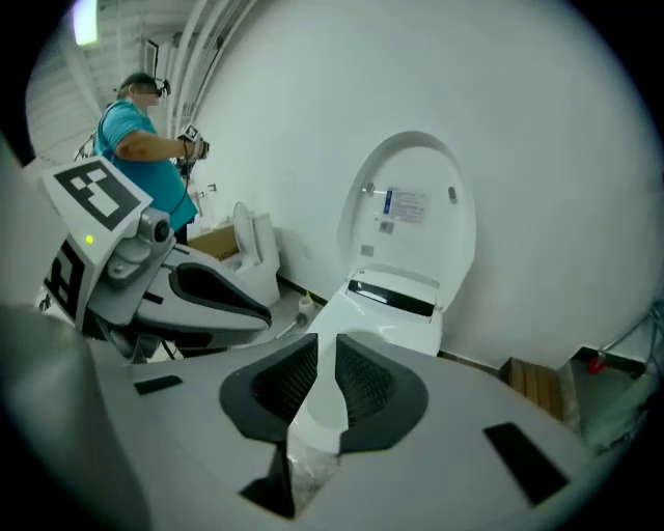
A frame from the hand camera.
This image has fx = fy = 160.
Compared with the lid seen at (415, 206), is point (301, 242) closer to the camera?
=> no
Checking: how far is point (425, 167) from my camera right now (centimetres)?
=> 40.6
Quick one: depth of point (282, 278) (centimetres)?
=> 141.4
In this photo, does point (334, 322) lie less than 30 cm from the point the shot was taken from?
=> no
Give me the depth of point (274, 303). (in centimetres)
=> 127.0
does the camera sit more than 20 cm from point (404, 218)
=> yes
